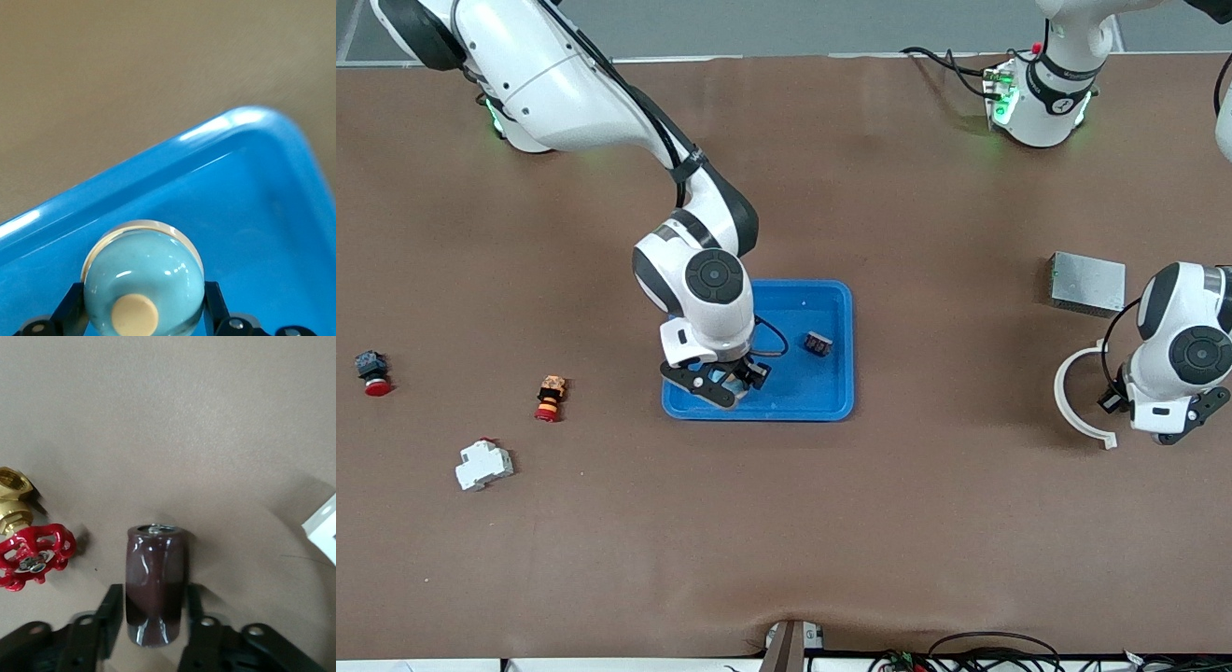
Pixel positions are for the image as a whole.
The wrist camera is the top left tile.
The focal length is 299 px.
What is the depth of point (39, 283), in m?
0.202
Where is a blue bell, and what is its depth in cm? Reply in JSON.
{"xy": [142, 297], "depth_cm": 12.5}
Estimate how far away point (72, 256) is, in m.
0.202
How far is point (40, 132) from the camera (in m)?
0.203
